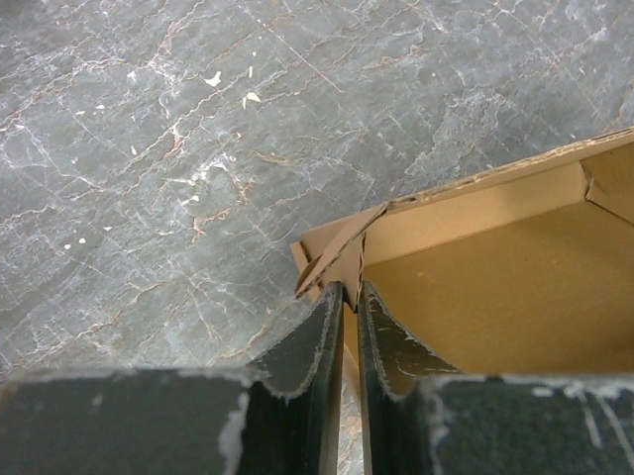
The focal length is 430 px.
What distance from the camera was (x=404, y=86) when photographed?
279 millimetres

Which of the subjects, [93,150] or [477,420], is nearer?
[477,420]

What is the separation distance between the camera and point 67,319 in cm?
22.4

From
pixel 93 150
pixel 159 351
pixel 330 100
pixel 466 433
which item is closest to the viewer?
pixel 466 433

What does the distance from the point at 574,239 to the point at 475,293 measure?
74mm

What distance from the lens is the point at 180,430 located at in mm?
32

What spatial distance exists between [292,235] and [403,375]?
7.05 inches

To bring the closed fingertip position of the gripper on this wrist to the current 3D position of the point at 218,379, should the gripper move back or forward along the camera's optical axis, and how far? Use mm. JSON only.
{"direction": "back", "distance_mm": 115}

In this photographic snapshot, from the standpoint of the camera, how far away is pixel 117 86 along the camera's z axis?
256mm

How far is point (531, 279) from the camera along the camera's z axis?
218mm

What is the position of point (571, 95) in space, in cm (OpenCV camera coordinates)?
(18.6, -10.4, 29.6)

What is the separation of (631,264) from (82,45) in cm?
33.2

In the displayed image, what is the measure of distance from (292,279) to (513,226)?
13.5cm

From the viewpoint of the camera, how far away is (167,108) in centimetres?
25.6

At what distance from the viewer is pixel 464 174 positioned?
270mm

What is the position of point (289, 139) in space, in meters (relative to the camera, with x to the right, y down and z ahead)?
(-0.016, -0.059, 0.261)

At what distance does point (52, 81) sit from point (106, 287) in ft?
0.398

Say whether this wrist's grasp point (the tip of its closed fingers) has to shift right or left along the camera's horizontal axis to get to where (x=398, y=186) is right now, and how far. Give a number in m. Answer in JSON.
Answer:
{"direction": "right", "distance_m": 0.039}

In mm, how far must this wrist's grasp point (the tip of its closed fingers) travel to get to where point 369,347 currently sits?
60

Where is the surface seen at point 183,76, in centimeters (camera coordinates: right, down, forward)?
(-7.8, -9.6, 26.2)

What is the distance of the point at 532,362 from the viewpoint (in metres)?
0.184

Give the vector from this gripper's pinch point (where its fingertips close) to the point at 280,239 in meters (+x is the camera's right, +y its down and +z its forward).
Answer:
(-0.032, -0.018, 0.097)

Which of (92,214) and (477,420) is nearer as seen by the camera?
(477,420)

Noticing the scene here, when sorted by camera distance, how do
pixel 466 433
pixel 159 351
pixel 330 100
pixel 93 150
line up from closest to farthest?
pixel 466 433, pixel 159 351, pixel 93 150, pixel 330 100

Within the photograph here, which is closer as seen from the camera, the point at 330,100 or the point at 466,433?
the point at 466,433

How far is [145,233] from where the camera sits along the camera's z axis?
0.782 ft

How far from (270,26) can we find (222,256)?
6.00 inches
